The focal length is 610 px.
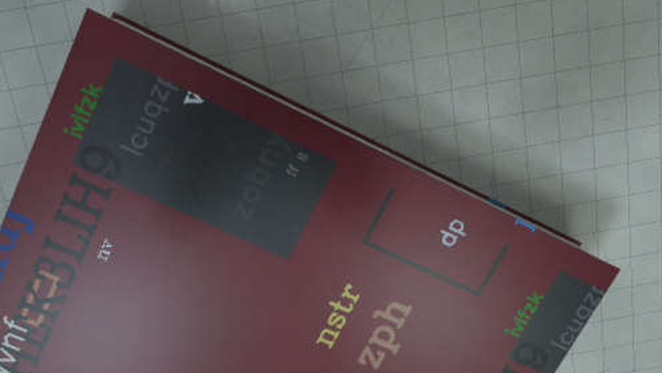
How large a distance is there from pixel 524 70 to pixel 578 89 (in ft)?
0.069

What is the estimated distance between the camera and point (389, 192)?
193mm

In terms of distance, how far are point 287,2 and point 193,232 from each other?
8.3 centimetres

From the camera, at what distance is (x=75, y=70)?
0.580ft

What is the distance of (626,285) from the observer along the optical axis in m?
0.238

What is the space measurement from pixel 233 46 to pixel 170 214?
6.1 cm

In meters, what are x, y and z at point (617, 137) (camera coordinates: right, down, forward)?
(0.105, -0.018, 0.224)

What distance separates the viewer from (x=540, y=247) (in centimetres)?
20.1

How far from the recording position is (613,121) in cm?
22.2

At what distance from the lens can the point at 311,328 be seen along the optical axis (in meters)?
0.202

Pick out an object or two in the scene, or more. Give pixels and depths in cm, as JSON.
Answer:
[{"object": "book", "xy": [256, 267], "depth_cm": 19.5}]

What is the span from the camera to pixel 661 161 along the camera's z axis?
227 millimetres

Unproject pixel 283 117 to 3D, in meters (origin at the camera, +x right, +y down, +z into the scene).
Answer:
(-0.015, -0.021, 0.185)

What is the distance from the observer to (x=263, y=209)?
0.626 ft
